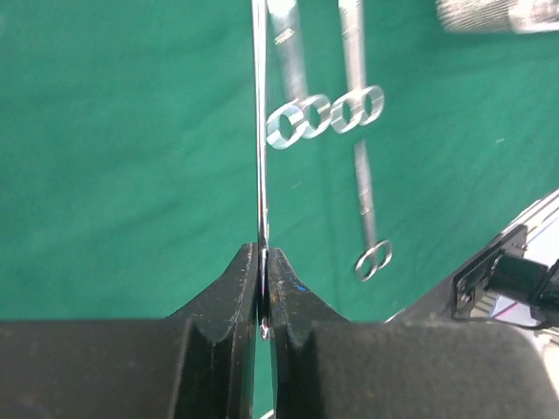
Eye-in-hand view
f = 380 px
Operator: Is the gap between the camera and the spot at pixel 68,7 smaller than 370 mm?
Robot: yes
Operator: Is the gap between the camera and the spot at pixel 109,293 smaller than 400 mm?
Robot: yes
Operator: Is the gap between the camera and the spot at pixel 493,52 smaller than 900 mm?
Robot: yes
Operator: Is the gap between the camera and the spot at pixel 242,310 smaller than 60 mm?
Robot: no
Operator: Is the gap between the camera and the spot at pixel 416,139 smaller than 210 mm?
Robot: no
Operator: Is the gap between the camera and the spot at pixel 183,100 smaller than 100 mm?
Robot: no
